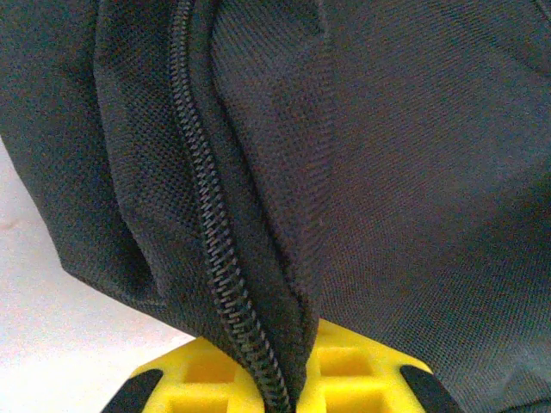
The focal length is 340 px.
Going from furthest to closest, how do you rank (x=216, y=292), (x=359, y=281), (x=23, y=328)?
(x=359, y=281) > (x=23, y=328) > (x=216, y=292)

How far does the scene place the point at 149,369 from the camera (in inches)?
2.52

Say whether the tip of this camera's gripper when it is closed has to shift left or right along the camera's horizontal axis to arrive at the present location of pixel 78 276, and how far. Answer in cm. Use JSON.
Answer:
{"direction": "left", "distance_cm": 5.1}

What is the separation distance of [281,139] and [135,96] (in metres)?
0.037

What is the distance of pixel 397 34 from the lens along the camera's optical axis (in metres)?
0.134

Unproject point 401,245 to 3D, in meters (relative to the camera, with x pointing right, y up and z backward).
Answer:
(0.054, -0.018, -0.146)

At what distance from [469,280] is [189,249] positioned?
5.24 inches

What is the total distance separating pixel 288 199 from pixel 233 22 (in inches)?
1.92

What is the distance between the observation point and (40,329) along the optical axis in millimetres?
104

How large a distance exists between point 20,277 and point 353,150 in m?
0.118

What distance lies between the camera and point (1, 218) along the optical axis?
94mm

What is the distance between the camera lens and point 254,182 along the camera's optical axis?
0.076 m

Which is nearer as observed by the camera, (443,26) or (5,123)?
(5,123)

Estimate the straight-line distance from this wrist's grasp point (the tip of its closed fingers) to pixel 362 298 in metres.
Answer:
0.055

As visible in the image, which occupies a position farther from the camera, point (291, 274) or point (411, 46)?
point (411, 46)

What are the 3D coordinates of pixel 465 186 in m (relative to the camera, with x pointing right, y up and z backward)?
(0.087, 0.008, -0.155)

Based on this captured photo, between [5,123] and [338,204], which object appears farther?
[338,204]

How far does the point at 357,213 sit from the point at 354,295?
0.033 m

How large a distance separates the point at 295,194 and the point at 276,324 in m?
0.028

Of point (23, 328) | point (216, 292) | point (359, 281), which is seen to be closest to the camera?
point (216, 292)

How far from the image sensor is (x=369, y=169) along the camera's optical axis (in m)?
0.135

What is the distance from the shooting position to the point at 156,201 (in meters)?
0.074

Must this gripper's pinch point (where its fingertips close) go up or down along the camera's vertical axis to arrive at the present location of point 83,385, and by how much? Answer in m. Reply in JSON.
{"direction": "down", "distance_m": 0.026}

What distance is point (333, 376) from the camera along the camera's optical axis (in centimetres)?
7.1

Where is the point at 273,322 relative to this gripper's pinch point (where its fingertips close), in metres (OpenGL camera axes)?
(-0.002, 0.012, 0.028)

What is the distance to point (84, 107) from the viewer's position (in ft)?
0.273

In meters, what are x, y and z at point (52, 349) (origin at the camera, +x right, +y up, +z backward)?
(-0.071, -0.046, -0.106)
